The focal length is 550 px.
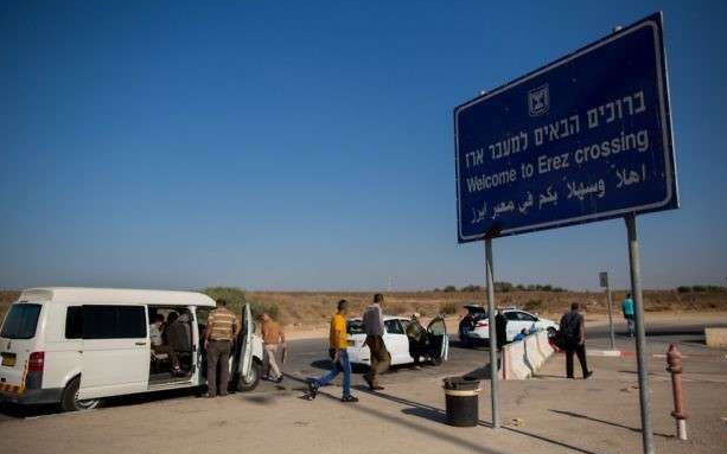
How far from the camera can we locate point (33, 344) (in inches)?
337

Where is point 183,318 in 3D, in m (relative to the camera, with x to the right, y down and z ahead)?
(-3.68, 1.87, 11.17)

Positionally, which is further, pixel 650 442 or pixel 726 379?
pixel 726 379

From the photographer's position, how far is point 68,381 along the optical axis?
8932 millimetres

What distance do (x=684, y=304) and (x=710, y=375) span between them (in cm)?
6151

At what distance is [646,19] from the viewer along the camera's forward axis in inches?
240

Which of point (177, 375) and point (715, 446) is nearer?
point (715, 446)

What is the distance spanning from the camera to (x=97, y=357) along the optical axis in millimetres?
9209

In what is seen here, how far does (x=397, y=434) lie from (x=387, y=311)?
42148 millimetres

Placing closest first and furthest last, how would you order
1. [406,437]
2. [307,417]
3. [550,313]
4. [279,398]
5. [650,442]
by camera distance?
[650,442] < [406,437] < [307,417] < [279,398] < [550,313]

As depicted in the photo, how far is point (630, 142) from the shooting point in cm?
632

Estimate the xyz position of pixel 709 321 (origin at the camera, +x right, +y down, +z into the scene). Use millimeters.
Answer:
(23383, 6413, 37220)

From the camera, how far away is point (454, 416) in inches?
297

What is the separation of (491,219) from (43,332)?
7175 mm

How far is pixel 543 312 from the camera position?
52355mm

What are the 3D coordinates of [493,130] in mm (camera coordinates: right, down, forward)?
(1974, -1452, 8325)

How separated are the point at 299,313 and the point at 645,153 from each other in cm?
4452

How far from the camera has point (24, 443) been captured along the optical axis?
281 inches

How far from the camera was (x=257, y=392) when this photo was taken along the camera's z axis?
1114 cm

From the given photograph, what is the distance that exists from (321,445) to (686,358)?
546 inches

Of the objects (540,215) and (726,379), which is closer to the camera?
(540,215)

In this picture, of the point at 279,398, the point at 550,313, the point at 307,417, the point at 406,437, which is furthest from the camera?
the point at 550,313

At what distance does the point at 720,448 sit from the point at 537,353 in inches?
362
